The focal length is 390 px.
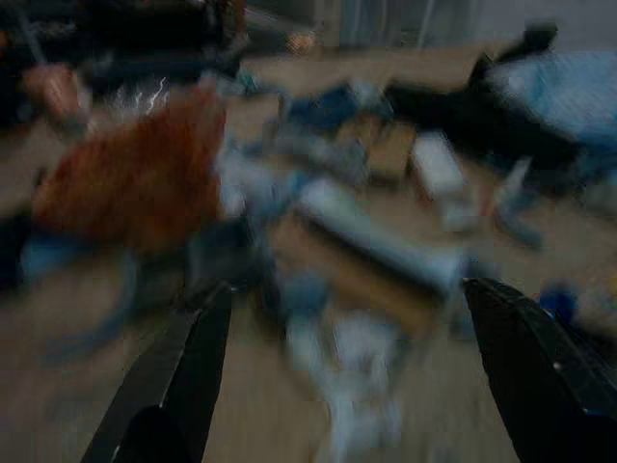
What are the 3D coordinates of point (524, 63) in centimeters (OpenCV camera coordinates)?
(23.6, -18.8, 44.2)

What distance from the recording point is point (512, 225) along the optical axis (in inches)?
12.86

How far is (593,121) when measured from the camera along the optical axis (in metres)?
0.38

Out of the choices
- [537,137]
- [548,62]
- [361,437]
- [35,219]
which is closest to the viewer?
[361,437]

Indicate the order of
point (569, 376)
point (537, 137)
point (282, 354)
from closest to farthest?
point (569, 376)
point (282, 354)
point (537, 137)

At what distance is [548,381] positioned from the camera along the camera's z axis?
72 millimetres

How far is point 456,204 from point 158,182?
0.789 ft

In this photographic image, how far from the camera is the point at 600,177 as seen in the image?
385mm

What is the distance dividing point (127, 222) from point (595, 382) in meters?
0.28

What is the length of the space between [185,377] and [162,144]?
241 millimetres

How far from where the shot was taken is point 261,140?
431 mm

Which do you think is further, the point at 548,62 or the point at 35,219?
the point at 548,62

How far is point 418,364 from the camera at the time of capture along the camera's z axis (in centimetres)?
23.1

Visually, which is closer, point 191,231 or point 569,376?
point 569,376

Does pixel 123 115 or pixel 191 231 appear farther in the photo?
pixel 123 115

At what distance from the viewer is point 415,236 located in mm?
321

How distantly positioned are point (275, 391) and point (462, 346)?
0.377 feet

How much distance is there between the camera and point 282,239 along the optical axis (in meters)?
0.31

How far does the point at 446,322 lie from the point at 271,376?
0.12 metres

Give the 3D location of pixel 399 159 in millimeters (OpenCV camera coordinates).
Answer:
(85, -71, 393)

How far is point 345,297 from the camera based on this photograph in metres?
0.26

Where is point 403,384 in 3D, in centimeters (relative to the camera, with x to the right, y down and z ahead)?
(5.0, 8.5, 22.1)

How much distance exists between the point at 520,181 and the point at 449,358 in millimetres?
218
